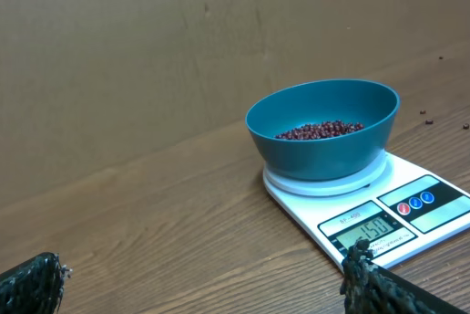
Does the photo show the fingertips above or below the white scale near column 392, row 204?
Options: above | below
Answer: below
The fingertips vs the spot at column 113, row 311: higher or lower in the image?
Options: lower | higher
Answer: higher
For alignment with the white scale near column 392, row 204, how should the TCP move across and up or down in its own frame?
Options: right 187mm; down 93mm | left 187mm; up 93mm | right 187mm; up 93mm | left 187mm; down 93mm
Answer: right 187mm; down 93mm
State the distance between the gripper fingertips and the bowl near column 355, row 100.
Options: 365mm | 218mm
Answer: 365mm
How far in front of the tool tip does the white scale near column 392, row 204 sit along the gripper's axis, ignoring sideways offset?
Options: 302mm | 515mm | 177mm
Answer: 177mm
